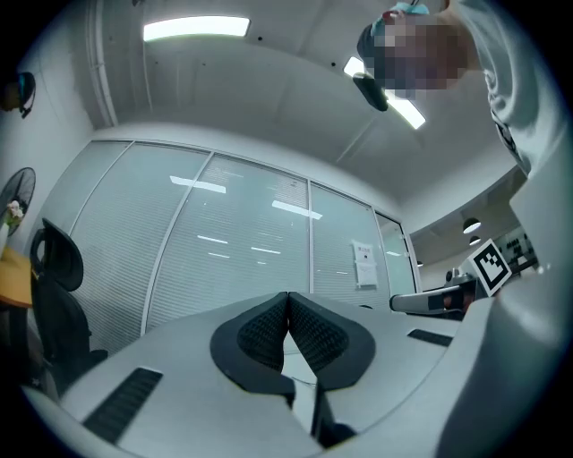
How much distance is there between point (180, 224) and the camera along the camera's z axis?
85.0 centimetres

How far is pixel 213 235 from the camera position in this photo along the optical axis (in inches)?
36.06

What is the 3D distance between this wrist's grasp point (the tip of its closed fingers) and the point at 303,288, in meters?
0.971

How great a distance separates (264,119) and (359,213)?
83.70 inches

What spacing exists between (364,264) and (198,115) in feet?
9.730

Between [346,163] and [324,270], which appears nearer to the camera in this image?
[324,270]

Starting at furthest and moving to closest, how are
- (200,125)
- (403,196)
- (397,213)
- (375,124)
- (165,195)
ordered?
(403,196), (397,213), (375,124), (200,125), (165,195)

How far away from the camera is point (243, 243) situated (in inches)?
38.32

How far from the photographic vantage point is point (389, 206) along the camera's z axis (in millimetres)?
2171

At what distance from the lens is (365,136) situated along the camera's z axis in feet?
5.984

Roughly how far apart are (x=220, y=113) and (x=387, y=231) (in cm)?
322.4

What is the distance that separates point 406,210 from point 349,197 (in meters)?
1.759

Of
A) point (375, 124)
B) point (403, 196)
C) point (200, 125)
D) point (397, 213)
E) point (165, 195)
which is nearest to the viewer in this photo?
point (165, 195)

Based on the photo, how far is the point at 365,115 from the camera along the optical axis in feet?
5.506

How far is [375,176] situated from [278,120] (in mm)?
2212

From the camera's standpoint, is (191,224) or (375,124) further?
(375,124)

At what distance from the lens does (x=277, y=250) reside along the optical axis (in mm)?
1046

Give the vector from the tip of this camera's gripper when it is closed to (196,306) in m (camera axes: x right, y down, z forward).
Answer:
(-0.566, 0.440, 0.575)

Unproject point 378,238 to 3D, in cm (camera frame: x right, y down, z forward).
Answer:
(123.7, 14.3, 160.4)

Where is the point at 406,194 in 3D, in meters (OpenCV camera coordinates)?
(2.649, -0.734, 2.360)

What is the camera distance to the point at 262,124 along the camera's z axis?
1.796 meters

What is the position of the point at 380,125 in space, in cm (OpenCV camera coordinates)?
(164.0, -178.4, 173.4)

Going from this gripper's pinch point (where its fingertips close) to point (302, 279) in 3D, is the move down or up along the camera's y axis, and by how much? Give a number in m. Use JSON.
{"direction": "down", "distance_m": 0.352}

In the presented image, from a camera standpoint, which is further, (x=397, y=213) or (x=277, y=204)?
(x=397, y=213)

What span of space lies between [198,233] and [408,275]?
2.811 metres

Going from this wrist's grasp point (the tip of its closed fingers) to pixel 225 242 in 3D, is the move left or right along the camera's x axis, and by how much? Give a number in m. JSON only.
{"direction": "left", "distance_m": 0.447}

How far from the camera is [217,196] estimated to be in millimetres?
1055
